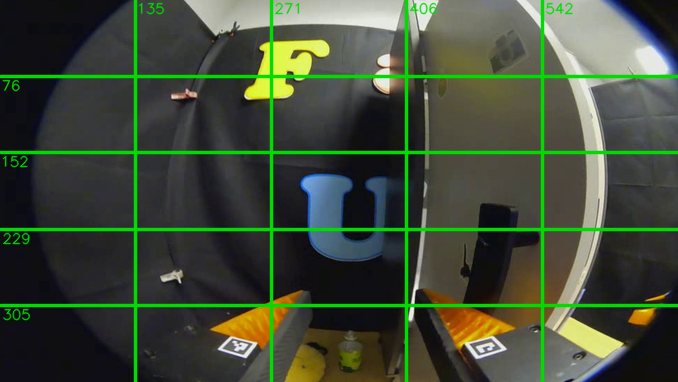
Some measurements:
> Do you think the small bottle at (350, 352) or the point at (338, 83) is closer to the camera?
small bottle at (350, 352)
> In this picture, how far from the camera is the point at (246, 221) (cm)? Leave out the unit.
68.6
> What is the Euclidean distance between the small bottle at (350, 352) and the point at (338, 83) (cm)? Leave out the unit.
94.2
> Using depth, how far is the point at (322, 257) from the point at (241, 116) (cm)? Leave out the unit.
60.7
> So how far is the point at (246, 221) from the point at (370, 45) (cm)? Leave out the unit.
84.7
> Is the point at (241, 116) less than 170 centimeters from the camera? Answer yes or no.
yes
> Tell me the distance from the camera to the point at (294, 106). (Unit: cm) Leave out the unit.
69.0
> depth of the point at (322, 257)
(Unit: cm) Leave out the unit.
67.6
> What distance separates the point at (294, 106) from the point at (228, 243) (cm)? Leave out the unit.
56.9
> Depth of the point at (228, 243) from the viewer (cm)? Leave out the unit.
68.6
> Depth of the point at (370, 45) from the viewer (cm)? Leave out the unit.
67.6
